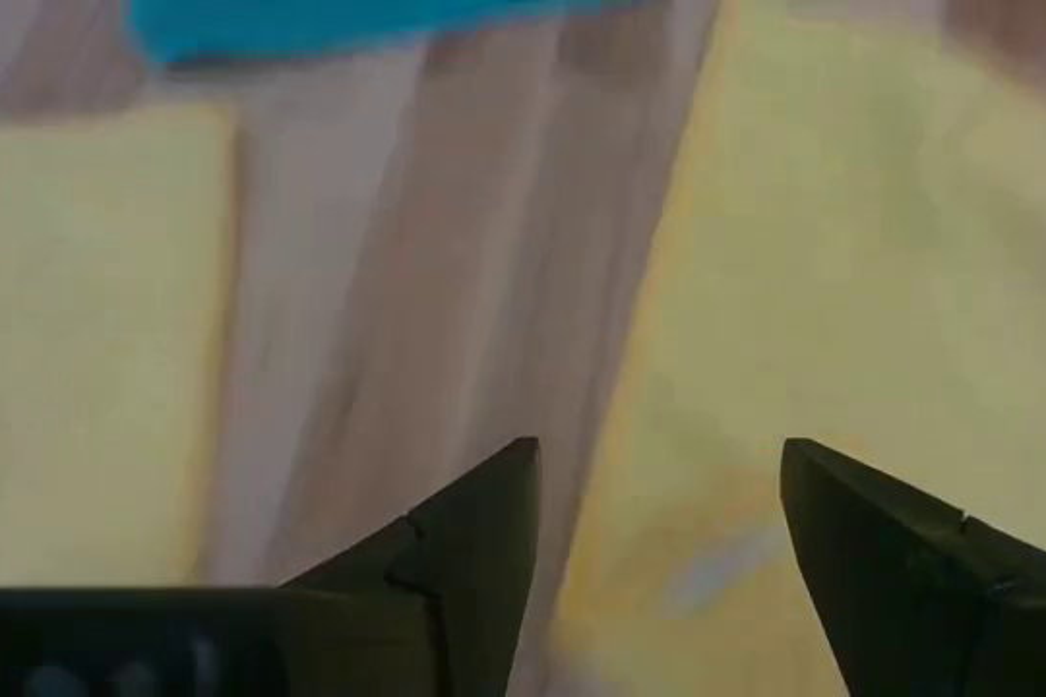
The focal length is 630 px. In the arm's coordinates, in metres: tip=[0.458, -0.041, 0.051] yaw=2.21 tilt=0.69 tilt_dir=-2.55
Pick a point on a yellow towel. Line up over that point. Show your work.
Yellow towel: at (107, 190)
Where the gripper would land: (632, 498)
Gap right in the picture ~ -0.160 m
Gap up in the picture ~ 0.090 m
Picture right, in the arm's axes = (cos(yaw), sin(yaw)) = (cos(2.21), sin(2.21)) = (-0.597, 0.803)
Picture up, in the arm's axes = (-sin(yaw), cos(yaw)) = (-0.803, -0.597)
Move = gap right * picture right + gap up * picture up = -0.160 * (-0.597, 0.803) + 0.090 * (-0.803, -0.597) = (0.023, -0.182) m
New position = tip + move = (0.458, -0.041) + (0.023, -0.182) = (0.481, -0.223) m
Length of the move = sqrt(0.023**2 + (-0.182)**2) = 0.183 m
Lined up before moving (within 0.02 m)? 0.183 >= 0.02, so no
